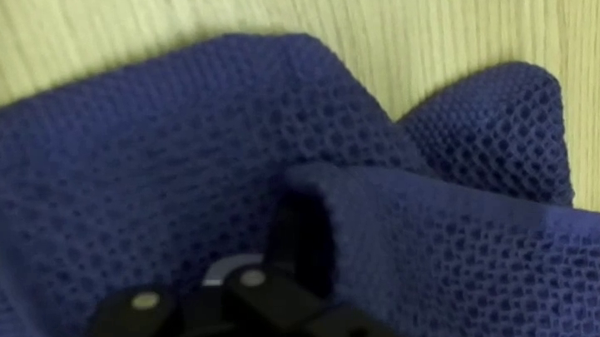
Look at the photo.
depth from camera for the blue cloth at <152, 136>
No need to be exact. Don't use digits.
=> fifteen centimetres
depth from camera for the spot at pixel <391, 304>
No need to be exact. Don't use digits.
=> fifteen centimetres
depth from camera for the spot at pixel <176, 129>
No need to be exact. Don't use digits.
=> fifteen centimetres
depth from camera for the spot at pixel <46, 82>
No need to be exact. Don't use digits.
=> fifteen centimetres
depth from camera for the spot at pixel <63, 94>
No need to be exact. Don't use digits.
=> fifteen centimetres
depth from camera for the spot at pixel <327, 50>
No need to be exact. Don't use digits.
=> seventeen centimetres
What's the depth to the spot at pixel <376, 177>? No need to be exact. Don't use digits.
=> sixteen centimetres
